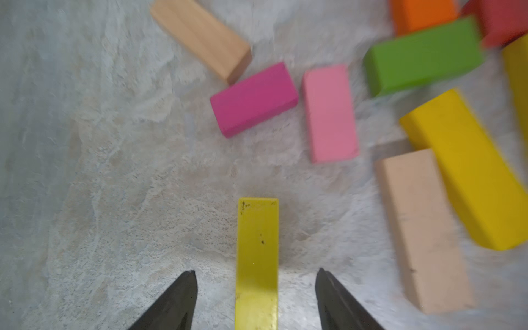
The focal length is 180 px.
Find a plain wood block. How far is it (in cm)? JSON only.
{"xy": [193, 26], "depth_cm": 13.9}
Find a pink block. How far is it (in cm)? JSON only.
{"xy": [263, 95], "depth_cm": 12.8}
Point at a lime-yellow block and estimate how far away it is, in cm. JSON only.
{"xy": [257, 238], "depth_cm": 12.1}
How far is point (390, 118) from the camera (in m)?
0.13
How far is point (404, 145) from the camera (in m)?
0.12
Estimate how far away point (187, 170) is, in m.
0.14
